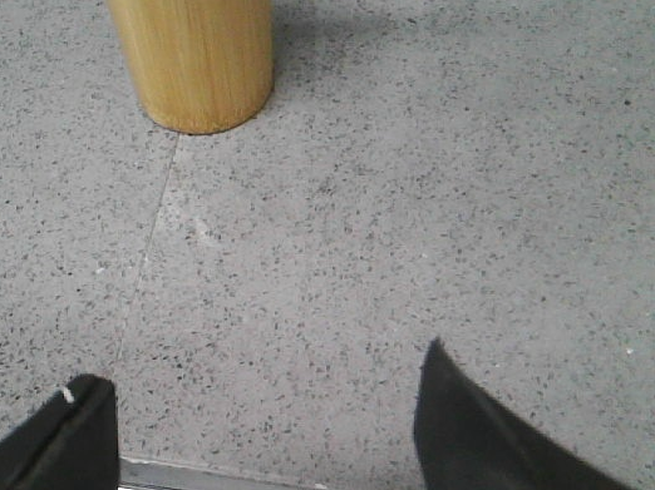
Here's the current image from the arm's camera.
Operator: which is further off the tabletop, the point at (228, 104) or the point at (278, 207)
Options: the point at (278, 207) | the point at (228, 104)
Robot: the point at (228, 104)
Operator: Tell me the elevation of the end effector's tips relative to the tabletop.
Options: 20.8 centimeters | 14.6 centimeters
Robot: 14.6 centimeters
